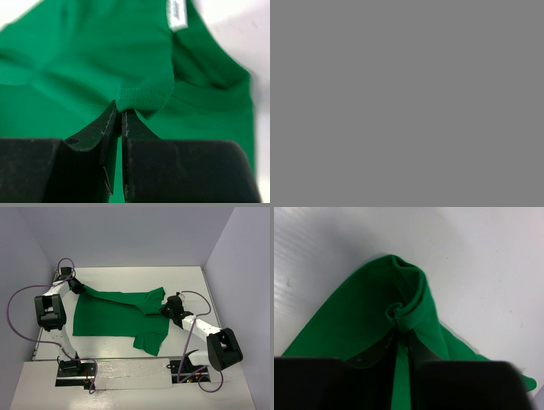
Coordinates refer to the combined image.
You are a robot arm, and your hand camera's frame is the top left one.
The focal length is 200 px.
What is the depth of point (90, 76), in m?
0.24
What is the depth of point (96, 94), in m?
0.25
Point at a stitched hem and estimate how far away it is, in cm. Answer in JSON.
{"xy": [142, 97], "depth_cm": 13.9}
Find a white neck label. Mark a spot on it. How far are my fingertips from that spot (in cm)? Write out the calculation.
Where the fingertips would meet: at (121, 105), depth ≈ 14.9 cm
White neck label: at (177, 9), depth ≈ 17.7 cm
Forward = object depth - fingertip depth = 17.7 - 14.9 = 2.8 cm
Right of the fingertips ≈ 4.9 cm
Down from the fingertips ≈ -8.2 cm
Total distance = √(forward² + right² + down²) = √(2.8² + 4.9² + (-8.2)²) = 10.0 cm
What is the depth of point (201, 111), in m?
0.18
